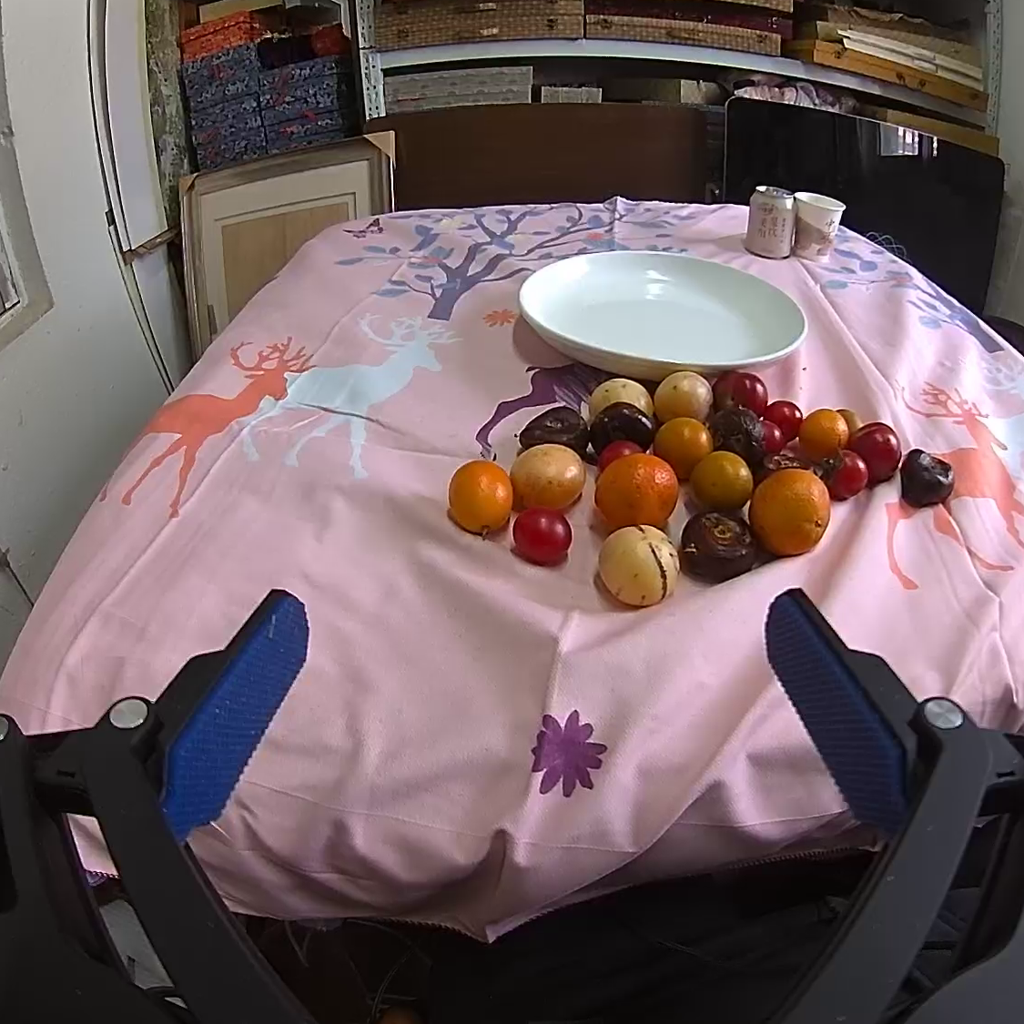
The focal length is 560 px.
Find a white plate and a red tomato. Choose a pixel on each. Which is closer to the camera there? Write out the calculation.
White plate: pixel (642, 315), depth ~ 52.0 cm
Red tomato: pixel (541, 532), depth ~ 28.5 cm
Comparison: 28.5 < 52.0
Closer to the camera: red tomato
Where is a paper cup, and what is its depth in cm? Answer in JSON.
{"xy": [818, 217], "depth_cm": 64.0}
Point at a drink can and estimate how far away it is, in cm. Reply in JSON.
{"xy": [773, 207], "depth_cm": 64.8}
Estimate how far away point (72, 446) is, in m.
1.019
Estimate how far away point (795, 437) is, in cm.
36.1
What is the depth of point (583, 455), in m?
0.360
